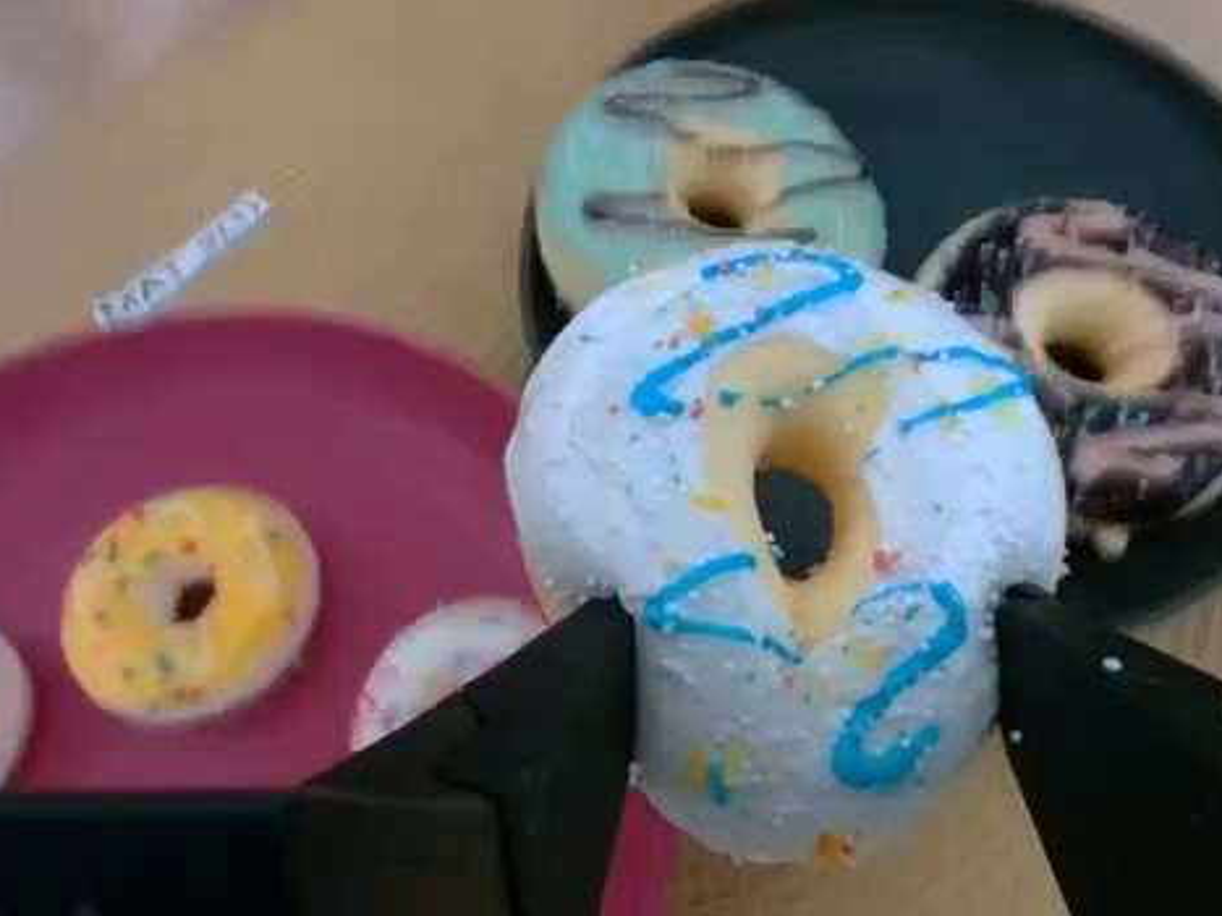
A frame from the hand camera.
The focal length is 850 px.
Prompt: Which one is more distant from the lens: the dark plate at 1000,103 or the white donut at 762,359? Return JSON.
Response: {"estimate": "dark plate"}

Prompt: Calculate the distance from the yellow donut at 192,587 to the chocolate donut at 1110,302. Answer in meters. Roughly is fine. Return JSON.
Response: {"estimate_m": 0.22}

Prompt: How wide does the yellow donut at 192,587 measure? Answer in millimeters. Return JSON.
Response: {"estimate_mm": 54}

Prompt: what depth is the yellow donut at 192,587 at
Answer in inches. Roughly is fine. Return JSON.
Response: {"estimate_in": 8}

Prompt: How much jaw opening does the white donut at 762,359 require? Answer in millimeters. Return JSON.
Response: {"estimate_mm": 56}

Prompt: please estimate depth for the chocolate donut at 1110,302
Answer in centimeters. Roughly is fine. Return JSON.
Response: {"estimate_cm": 19}

